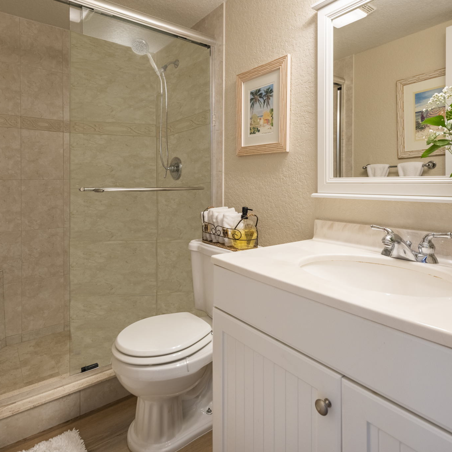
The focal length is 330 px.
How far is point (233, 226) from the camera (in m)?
1.527
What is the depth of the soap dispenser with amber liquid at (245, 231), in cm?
151.9
